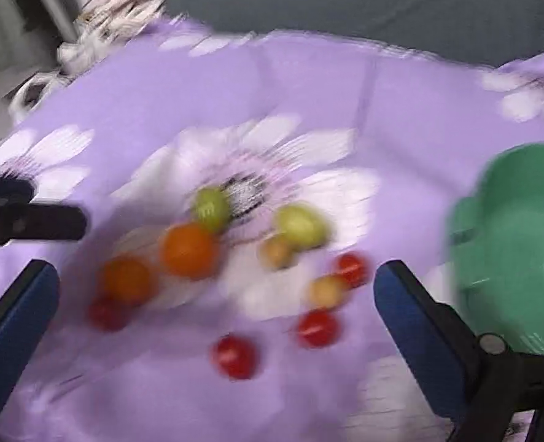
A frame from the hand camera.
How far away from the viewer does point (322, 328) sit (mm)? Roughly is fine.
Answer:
248 millimeters
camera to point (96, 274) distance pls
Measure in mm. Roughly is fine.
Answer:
296 millimeters
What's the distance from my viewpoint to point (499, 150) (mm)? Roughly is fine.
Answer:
363 millimeters
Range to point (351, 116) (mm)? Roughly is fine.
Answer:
412 millimeters
